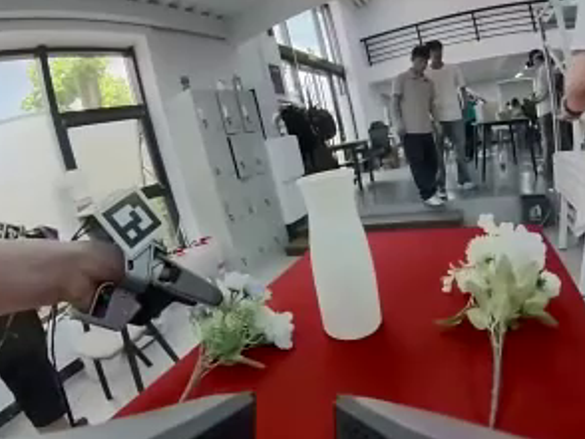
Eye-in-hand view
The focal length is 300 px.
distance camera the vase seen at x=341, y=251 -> About 39 cm from the camera.
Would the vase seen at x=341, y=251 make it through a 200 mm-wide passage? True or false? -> true
